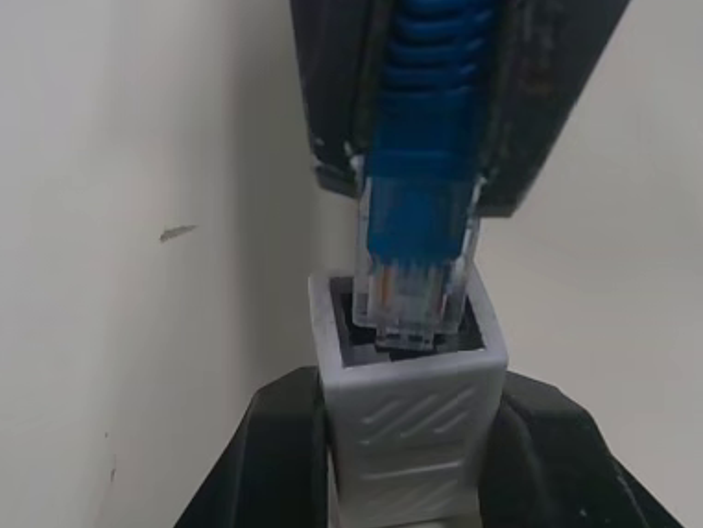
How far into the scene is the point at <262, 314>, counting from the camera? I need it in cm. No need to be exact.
I'd estimate 12 cm.

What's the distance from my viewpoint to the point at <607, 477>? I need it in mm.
Its depth is about 67 mm.

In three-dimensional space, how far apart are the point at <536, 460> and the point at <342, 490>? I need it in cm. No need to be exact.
Best guess: 3 cm.

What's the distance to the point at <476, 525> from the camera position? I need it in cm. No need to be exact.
It's roughly 10 cm from the lens.

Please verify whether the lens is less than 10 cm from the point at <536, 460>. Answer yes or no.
Yes

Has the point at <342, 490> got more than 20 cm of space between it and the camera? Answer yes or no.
No

